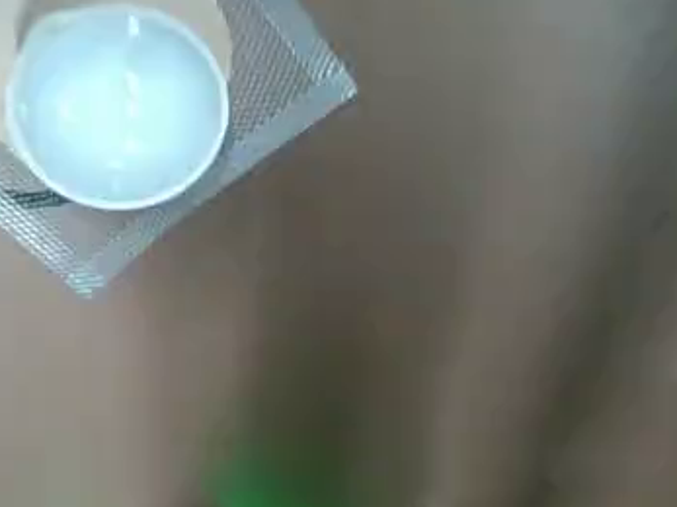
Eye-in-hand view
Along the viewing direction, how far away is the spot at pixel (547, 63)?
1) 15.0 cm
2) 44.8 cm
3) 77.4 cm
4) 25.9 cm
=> 2) 44.8 cm
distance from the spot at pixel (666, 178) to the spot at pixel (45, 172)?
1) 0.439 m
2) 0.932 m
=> 1) 0.439 m
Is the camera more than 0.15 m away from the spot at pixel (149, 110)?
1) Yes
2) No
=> 1) Yes
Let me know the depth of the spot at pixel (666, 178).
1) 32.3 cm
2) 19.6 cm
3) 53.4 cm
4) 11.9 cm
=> 3) 53.4 cm
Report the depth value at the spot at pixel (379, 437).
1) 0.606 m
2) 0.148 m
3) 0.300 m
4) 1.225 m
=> 1) 0.606 m
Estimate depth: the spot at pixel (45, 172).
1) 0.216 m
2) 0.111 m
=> 1) 0.216 m
